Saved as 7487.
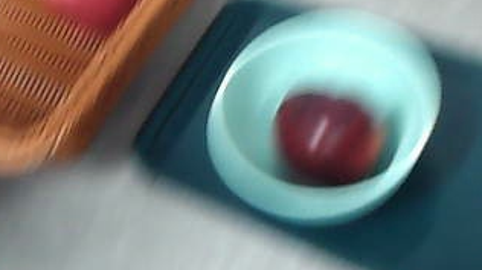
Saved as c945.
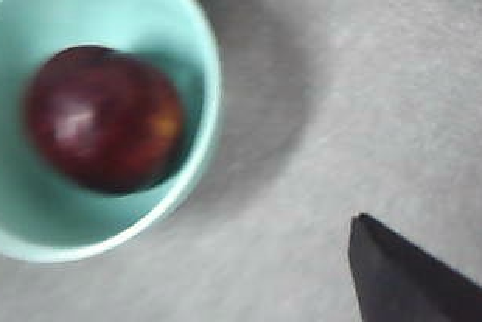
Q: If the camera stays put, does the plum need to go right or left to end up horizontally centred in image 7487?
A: left
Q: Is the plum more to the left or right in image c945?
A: left
